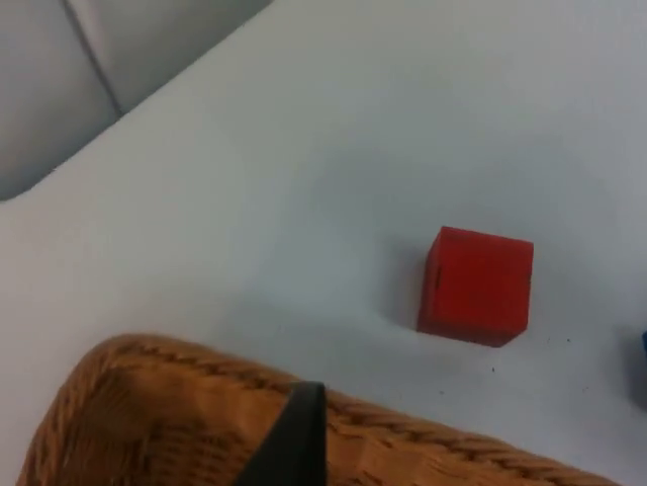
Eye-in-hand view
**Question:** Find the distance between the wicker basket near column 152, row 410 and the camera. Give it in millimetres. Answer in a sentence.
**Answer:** The wicker basket near column 152, row 410 is at a depth of 321 mm.

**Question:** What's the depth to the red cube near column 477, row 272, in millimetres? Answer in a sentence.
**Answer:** The red cube near column 477, row 272 sits 323 mm from the camera.

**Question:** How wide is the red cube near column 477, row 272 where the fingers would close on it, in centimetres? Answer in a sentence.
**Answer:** Edge to edge, the red cube near column 477, row 272 spans 5.6 cm.

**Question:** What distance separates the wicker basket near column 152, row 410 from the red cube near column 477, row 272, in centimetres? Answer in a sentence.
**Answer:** As the crow flies, the wicker basket near column 152, row 410 to the red cube near column 477, row 272 is 18.2 cm.

